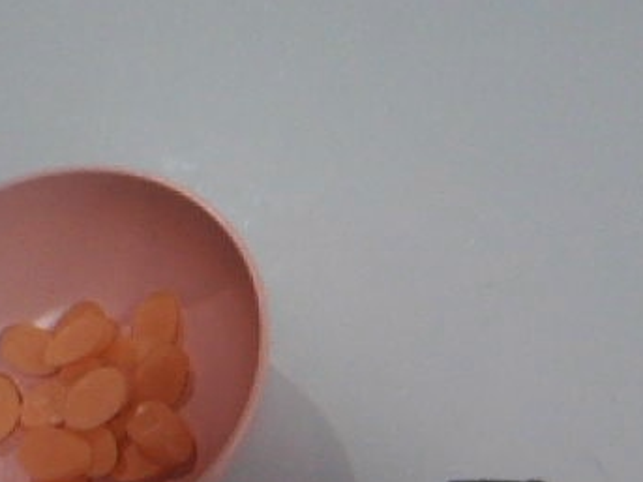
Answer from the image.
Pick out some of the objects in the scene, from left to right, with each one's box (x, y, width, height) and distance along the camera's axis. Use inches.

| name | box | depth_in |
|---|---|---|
| orange carrot slice | [17, 426, 75, 56] | 12.1 |
| orange carrot slice | [21, 379, 48, 49] | 12.7 |
| orange carrot slice | [43, 309, 75, 57] | 12.8 |
| orange carrot slice | [56, 356, 45, 30] | 12.6 |
| orange carrot slice | [64, 366, 63, 65] | 12.2 |
| orange carrot slice | [82, 428, 38, 48] | 12.0 |
| orange carrot slice | [101, 332, 40, 39] | 12.7 |
| orange carrot slice | [127, 399, 68, 68] | 12.0 |
| orange carrot slice | [131, 291, 49, 52] | 12.9 |
| orange carrot slice | [133, 343, 56, 62] | 12.5 |

